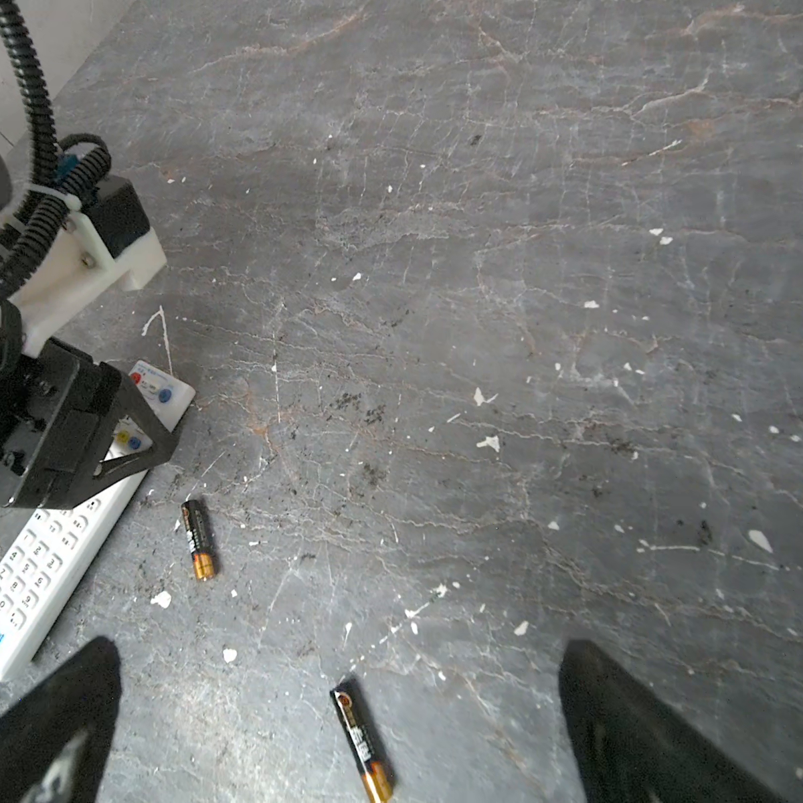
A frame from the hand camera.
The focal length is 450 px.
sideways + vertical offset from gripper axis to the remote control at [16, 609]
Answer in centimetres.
Move the gripper 18.7 centimetres left and 13.0 centimetres down.

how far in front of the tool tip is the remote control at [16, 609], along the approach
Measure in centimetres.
About 12.3 centimetres, forward only.

